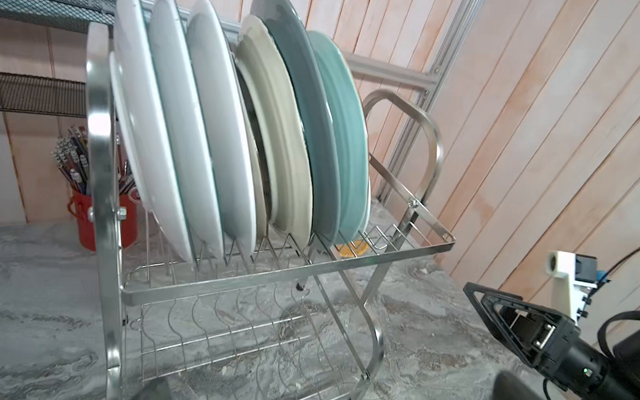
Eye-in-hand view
camera to pixel (x=314, y=40) distance pls
Answer in inches. Tell me briefly. About 10.5 inches.
What's the distance to pixel (x=330, y=311) from the camera position (inches)? Tell me briefly. 25.3 inches or so.
How far into the scene is pixel (x=96, y=66), counting from the camera (inches)? Answer in a sentence. Pixel (x=96, y=66) sits about 7.6 inches away.
Can you tell me which is farther away, pixel (x=314, y=169) or pixel (x=308, y=2)? Answer in a sentence. Pixel (x=308, y=2) is farther.
How far is pixel (x=562, y=19) from me, looking through this camera (inches)? Answer in a sentence. I'd say 27.1 inches.
What's the range from the camera to pixel (x=572, y=83) (inches)? Answer in a sentence. The depth is 26.7 inches.
